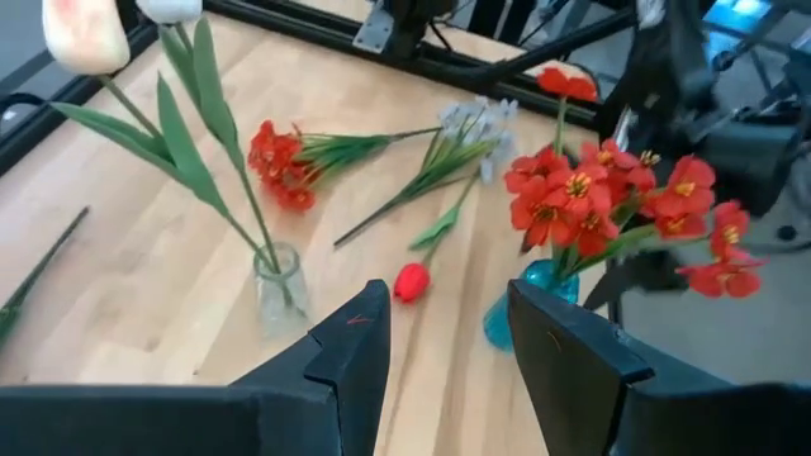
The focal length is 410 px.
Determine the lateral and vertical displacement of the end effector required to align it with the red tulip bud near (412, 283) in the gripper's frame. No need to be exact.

left 0.01 m, then down 0.15 m

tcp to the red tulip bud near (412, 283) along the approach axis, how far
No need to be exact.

roughly 0.31 m

